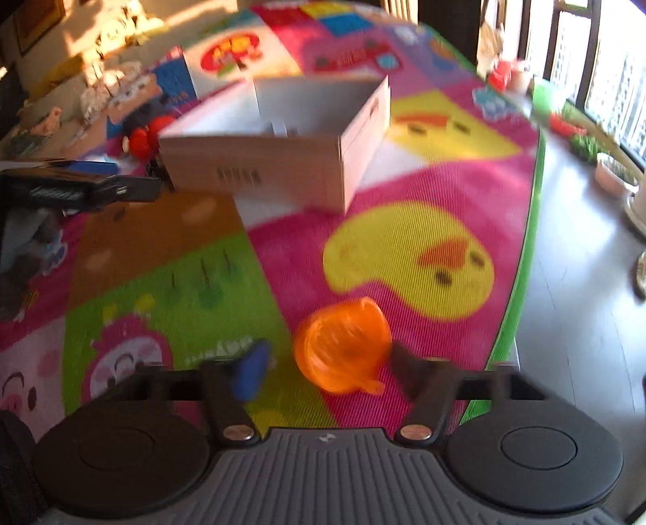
Taking 300 millimetres as the threshold, is the box at (275, 162) beyond it from the camera? Answer: No.
What's the camera depth reading for the orange plastic spring toy at (343, 347)? (Unit: mm) Answer: 127 millimetres.
Could you estimate how far point (102, 233) is from the camera? (Unit: mm) Answer: 265 millimetres.
